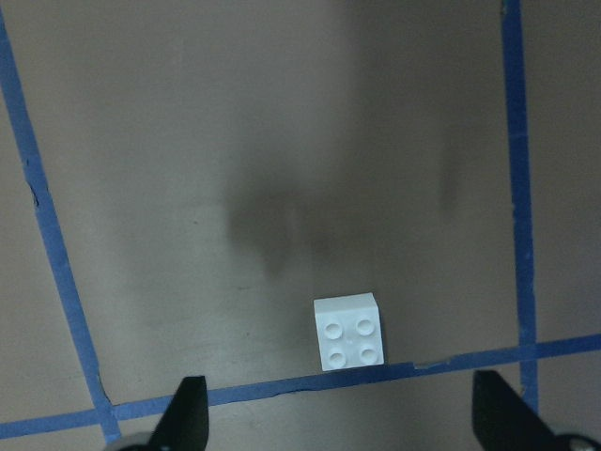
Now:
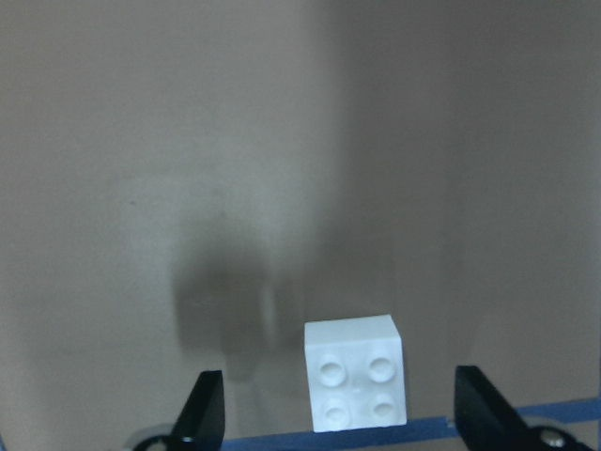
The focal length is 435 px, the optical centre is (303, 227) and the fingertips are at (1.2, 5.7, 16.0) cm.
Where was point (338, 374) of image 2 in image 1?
[337, 331]
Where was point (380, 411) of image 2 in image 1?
[366, 354]
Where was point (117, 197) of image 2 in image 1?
[185, 219]
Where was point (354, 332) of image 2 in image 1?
[347, 304]
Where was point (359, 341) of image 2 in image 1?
[350, 310]
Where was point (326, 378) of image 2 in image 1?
[330, 334]
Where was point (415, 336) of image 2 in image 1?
[389, 306]
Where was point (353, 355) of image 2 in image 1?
[347, 319]
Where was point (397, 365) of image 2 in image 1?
[376, 324]
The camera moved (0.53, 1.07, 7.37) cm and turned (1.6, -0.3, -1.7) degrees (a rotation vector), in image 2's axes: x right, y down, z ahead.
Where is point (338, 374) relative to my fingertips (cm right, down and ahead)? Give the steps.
Same point in image 1: (337, 331)
Lens distortion: small
Without the rotation = (337, 331) rotated by (-1.6, 0.3, 1.7) degrees = (336, 345)
Disparity in y = 345 - 374 = -29 px
Pixels from centre = 345 - 227 = 118 px
Depth = (focal length * move down - pixels from centre * move ahead) / disparity = (435 * 1.07 - 118 * 7.37) / (-29) = (465.45 - 869.66) / (-29) = -404.21 / (-29) = 13.9 cm
Right of the camera = (x - centre x) * depth / focal length = (338 - 303) * 13.9 / 435 = 1.1 cm
Down from the camera = (y - centre y) * depth / focal length = (374 - 227) * 13.9 / 435 = 4.7 cm
From the fingertips = (right, down, depth) - fingertips = (1.1, 4.7, 13.9) - (1.2, 5.7, 16.0) = (-0.1, -1.0, -2.1) cm
Between the fingers? maybe
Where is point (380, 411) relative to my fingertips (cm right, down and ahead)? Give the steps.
Same point in image 1: (366, 354)
Lens distortion: small
Without the rotation = (366, 354) rotated by (-1.6, 0.3, 1.7) degrees = (365, 369)
Disparity in y = 369 - 411 = -42 px
Pixels from centre = 369 - 227 = 142 px
Depth = (focal length * move down - pixels from centre * move ahead) / disparity = (435 * 1.07 - 142 * 7.37) / (-42) = (465.45 - 1046.54) / (-42) = -581.09 / (-42) = 13.8 cm
Right of the camera = (x - centre x) * depth / focal length = (380 - 303) * 13.8 / 435 = 2.4 cm
Down from the camera = (y - centre y) * depth / focal length = (411 - 227) * 13.8 / 435 = 5.8 cm
From the fingertips = (right, down, depth) - fingertips = (2.4, 5.8, 13.8) - (1.2, 5.7, 16.0) = (1.2, 0.1, -2.2) cm
Between the fingers? yes
